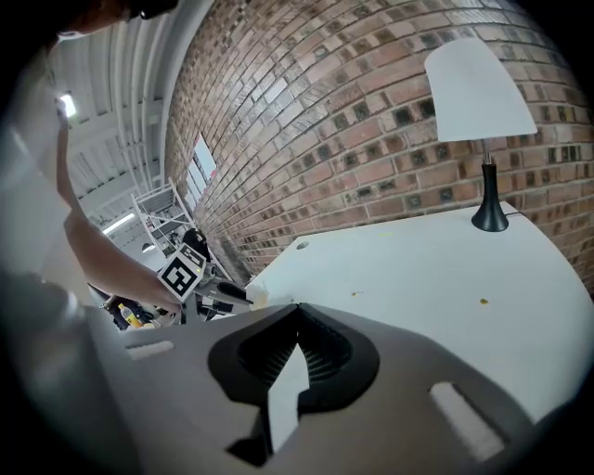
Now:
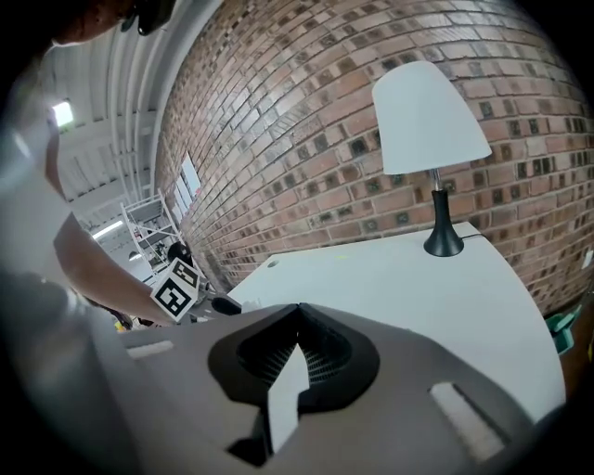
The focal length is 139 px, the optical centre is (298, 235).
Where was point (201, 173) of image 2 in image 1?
[217, 154]
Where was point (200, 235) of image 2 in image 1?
[216, 221]
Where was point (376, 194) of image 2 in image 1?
[421, 167]
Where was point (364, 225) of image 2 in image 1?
[407, 201]
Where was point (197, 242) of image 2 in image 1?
[212, 229]
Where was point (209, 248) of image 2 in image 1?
[225, 234]
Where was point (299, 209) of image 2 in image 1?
[333, 184]
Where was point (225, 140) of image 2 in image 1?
[246, 114]
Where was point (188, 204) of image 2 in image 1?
[202, 189]
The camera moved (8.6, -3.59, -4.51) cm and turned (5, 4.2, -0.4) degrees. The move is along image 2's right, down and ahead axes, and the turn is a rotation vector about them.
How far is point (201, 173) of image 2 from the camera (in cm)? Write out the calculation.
In image 1: (217, 154)
Lens distortion: too large to triangulate
Estimated depth ≈ 77.8 cm
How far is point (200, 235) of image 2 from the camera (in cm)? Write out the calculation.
In image 1: (216, 221)
Lens distortion: too large to triangulate
Estimated depth ≈ 123.6 cm
